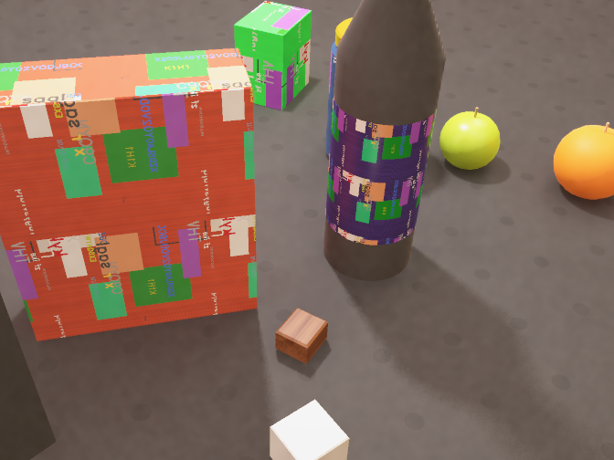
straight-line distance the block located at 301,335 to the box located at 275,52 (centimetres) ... 36.2
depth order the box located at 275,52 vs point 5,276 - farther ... box located at 275,52
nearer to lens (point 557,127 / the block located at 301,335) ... block located at 301,335
